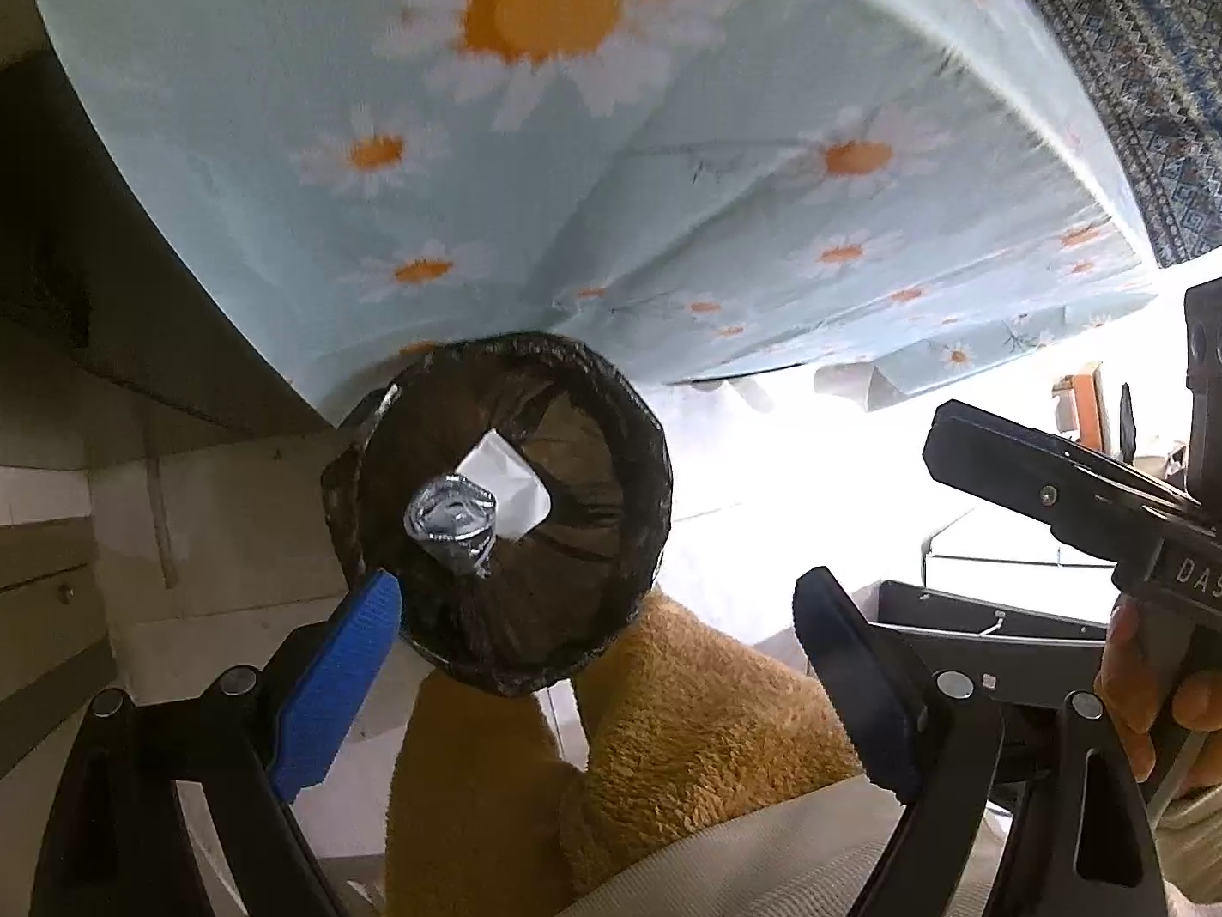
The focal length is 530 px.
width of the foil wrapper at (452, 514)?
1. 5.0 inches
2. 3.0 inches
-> 2. 3.0 inches
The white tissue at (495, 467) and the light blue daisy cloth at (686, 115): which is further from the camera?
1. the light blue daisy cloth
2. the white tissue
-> 2. the white tissue
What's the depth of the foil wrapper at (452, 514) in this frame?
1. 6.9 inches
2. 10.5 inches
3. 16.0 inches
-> 3. 16.0 inches
